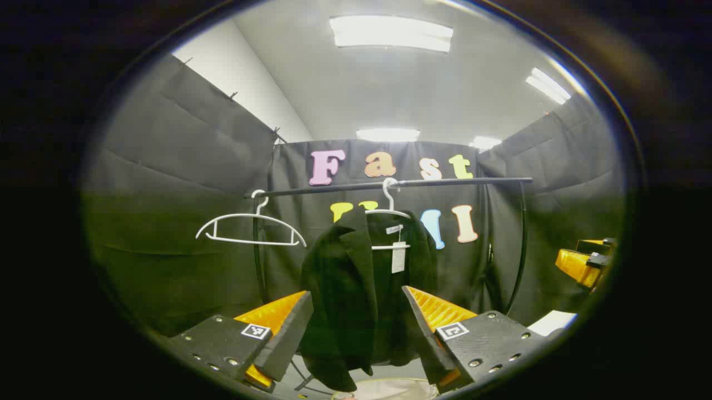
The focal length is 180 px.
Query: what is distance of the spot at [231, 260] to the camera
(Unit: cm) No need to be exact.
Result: approximately 88cm
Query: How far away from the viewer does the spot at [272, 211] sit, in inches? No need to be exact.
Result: approximately 50in
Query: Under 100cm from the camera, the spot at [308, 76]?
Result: nope
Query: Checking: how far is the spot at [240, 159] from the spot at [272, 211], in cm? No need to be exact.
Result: approximately 51cm
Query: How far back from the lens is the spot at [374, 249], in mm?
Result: approximately 444mm
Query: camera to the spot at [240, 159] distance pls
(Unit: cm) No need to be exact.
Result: approximately 103cm
